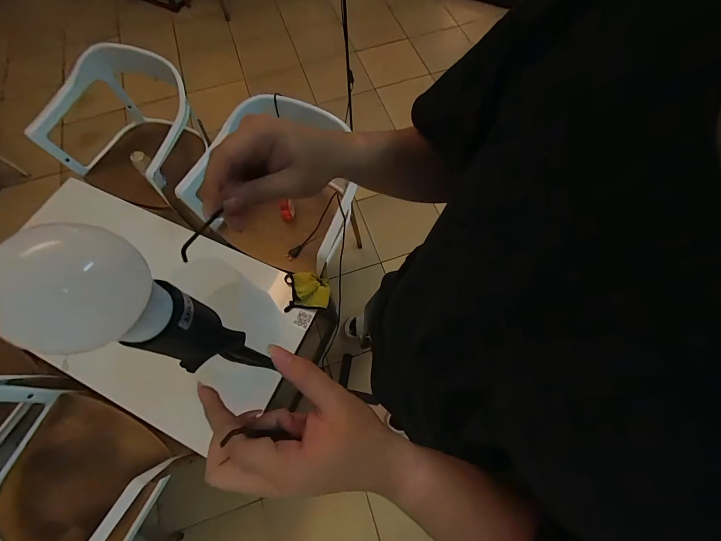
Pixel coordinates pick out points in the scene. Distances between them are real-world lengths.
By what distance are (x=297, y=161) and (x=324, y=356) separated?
139.0cm

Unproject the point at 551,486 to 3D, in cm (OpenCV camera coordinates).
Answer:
(18.6, 21.0, 31.0)

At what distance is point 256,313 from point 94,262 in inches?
39.18

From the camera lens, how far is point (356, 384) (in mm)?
1523

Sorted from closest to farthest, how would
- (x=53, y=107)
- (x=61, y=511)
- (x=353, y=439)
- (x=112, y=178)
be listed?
(x=353, y=439) → (x=61, y=511) → (x=53, y=107) → (x=112, y=178)

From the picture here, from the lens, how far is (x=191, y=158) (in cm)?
154.4

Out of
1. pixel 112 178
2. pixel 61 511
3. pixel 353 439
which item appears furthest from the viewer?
pixel 112 178

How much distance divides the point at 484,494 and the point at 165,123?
1885 millimetres

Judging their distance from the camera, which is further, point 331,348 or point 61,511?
point 331,348

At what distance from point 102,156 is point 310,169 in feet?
5.762

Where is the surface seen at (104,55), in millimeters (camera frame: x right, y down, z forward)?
(-1019, -854, 1267)

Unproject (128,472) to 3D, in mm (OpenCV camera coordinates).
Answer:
(-803, 701, 1104)

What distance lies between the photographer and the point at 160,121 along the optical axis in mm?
1546

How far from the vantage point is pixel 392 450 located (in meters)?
0.251

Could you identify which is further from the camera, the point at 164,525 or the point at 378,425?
the point at 164,525

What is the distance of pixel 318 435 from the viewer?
0.229 metres

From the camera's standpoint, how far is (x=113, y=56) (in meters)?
1.292

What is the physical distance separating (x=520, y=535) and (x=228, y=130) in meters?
1.242

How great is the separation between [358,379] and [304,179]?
140.7 cm

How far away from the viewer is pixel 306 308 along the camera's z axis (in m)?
1.114

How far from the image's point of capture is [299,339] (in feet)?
3.528

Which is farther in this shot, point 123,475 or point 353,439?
point 123,475

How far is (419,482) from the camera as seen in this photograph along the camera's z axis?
0.256 metres
